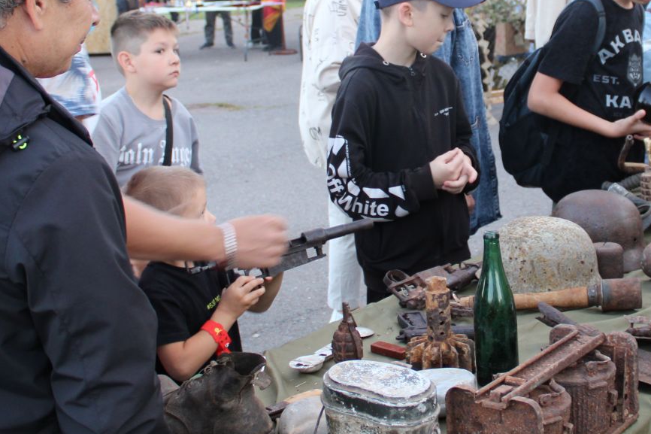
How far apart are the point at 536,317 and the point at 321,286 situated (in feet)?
10.5

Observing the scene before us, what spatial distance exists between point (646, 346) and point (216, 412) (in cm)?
113

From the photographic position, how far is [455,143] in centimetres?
343

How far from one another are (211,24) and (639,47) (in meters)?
15.6

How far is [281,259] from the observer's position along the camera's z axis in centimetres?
217

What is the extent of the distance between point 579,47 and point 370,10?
80 cm

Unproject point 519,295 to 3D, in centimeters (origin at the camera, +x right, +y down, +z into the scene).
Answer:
(53, 21, 271)

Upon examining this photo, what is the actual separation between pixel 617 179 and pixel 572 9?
0.69 m

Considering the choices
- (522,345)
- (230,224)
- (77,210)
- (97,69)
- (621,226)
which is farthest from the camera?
(97,69)

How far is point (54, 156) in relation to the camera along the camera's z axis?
5.05 ft

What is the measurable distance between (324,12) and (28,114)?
8.65 feet

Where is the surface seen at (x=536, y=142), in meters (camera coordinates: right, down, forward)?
(0.83, -0.29, 3.88)

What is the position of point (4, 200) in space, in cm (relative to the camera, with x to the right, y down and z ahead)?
(-46, -3, 151)

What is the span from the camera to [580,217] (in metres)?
3.09

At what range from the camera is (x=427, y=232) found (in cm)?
318

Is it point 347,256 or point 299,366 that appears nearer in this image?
point 299,366

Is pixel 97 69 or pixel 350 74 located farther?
pixel 97 69

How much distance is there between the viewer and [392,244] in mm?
3195

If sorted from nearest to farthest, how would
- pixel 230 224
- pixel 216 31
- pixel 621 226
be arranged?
pixel 230 224, pixel 621 226, pixel 216 31

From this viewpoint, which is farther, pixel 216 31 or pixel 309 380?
pixel 216 31

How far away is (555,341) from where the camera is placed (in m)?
2.23

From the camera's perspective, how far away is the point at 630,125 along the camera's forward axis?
368 centimetres

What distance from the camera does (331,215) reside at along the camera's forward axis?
3.97 metres
